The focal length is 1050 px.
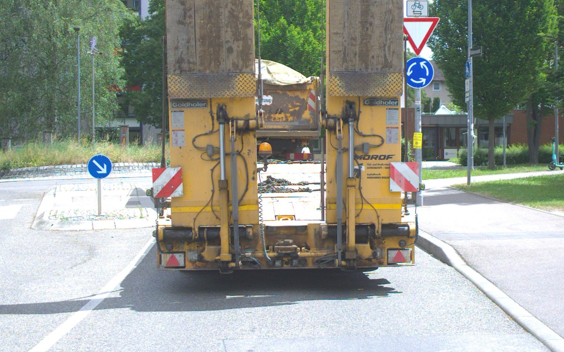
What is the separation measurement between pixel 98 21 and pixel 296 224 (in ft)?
171

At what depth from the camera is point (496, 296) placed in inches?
401

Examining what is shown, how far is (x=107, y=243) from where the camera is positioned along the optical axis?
15.6m

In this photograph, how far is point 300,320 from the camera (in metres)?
9.04

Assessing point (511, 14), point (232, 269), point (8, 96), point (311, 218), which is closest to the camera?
point (232, 269)

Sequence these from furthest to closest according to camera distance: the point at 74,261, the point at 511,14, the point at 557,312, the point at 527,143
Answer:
the point at 527,143 > the point at 511,14 > the point at 74,261 > the point at 557,312

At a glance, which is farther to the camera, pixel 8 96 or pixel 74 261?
pixel 8 96

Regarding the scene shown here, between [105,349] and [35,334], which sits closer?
[105,349]

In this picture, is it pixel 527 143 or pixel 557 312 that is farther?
pixel 527 143

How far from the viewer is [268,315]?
30.8 feet

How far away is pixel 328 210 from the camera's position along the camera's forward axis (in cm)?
1089

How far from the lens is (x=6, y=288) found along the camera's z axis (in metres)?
10.9

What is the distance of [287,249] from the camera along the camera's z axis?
33.2 feet

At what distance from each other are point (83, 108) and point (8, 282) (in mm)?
51359

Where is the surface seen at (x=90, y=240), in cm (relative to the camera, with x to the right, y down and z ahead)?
(-289, 97, 1591)

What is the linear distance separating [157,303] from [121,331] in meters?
1.49

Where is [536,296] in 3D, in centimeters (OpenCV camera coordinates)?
(240, 113, 995)

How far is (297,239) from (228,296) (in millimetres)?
855

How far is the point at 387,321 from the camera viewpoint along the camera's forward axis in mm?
9126

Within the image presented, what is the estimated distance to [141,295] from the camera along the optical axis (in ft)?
33.6

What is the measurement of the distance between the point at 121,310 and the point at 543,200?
13.1 m

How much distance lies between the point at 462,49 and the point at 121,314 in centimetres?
3043

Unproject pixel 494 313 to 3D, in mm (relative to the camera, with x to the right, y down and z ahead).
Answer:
(1904, 1225, 9464)
